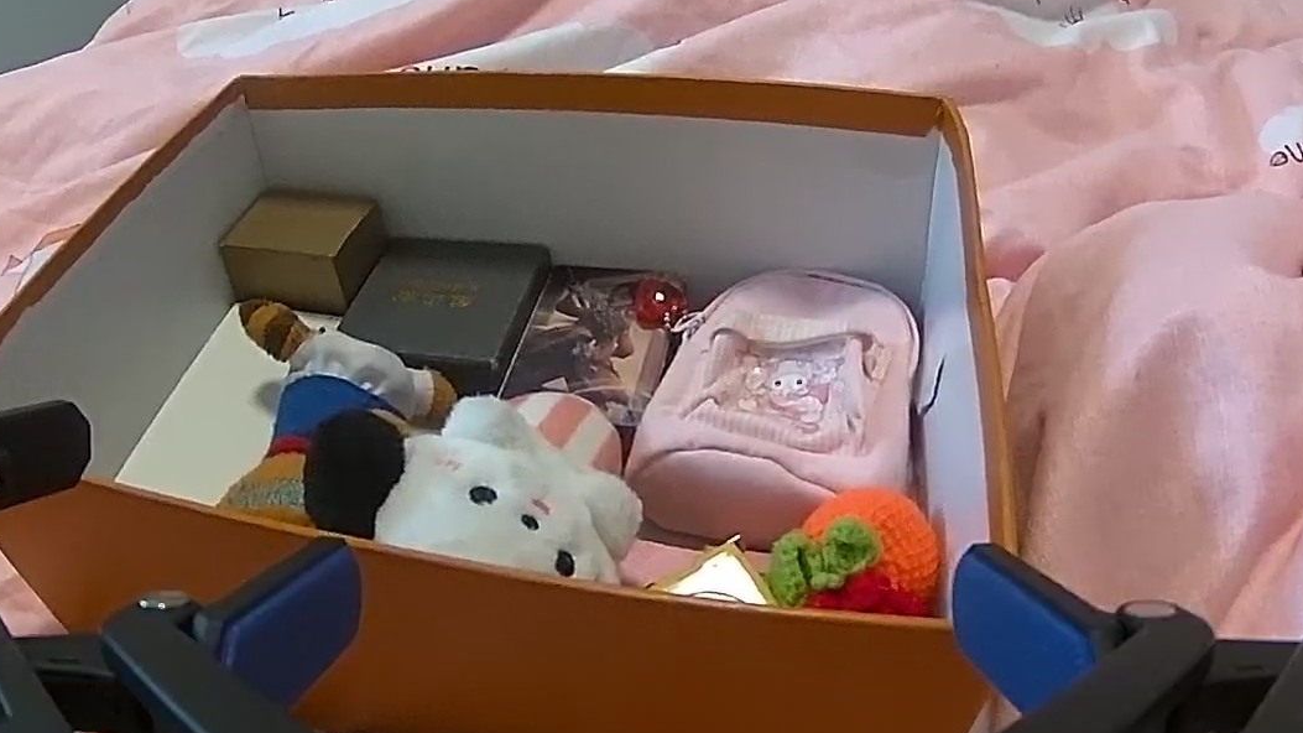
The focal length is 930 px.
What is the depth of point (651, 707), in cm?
18.6
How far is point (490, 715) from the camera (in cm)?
20.5
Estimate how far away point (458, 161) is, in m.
0.37
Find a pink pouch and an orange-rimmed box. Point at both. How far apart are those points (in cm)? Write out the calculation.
Pink pouch: pixel (782, 407), depth ≈ 30.8 cm
Orange-rimmed box: pixel (486, 670), depth ≈ 19.4 cm
Gap across the image ≈ 9.6 cm
Depth gap = 30.8 − 19.4 = 11.4 cm
Straight-line distance = √(gap across the image² + depth gap²) = √(9.6² + 11.4²) = 14.9 cm
